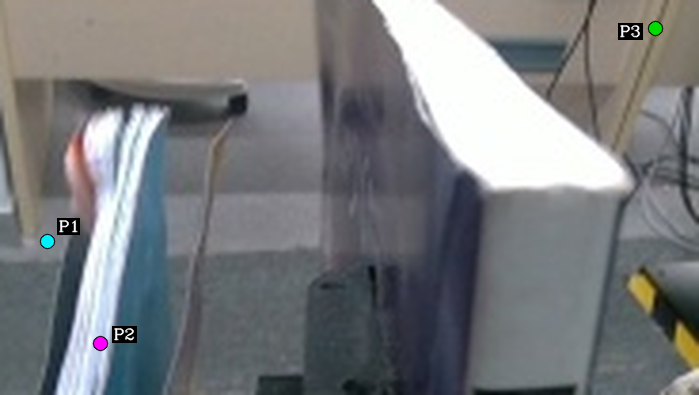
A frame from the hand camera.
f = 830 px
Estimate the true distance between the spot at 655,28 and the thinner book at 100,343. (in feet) 5.3 feet.
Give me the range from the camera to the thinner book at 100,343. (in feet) 0.4 feet.
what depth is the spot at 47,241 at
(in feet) 5.2 feet.
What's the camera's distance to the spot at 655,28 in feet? 5.2 feet.
